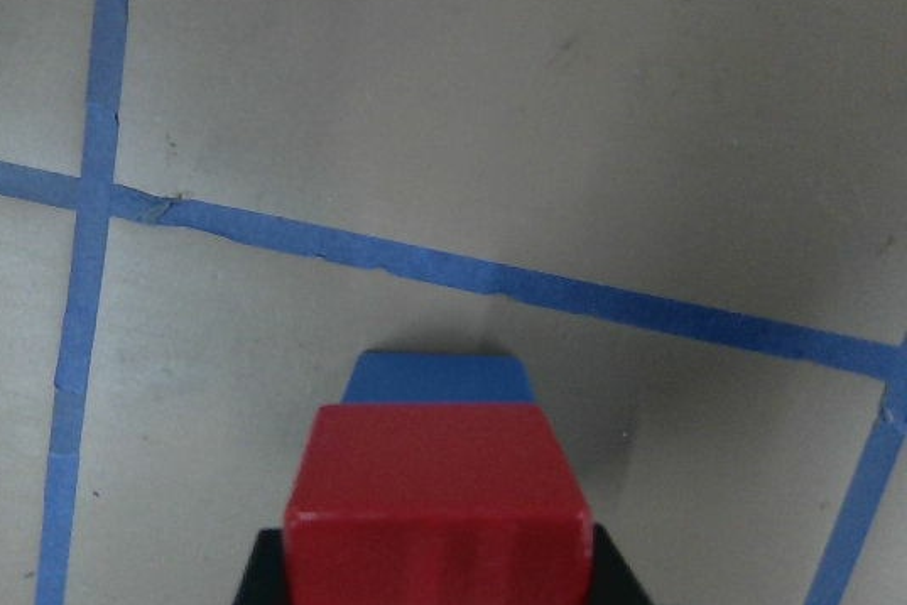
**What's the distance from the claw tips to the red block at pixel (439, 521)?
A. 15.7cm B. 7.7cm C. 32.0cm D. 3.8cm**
D.

